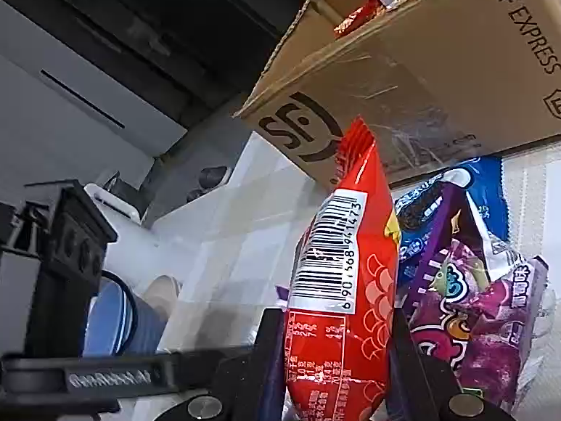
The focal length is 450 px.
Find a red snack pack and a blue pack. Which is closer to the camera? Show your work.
Red snack pack: pixel (340, 302), depth ~ 11.0 cm
Blue pack: pixel (482, 178), depth ~ 24.1 cm
Compare the depths: 11.0 < 24.1
Answer: red snack pack
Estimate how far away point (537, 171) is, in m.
0.230
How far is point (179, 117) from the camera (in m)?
2.986
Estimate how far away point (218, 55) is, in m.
2.257
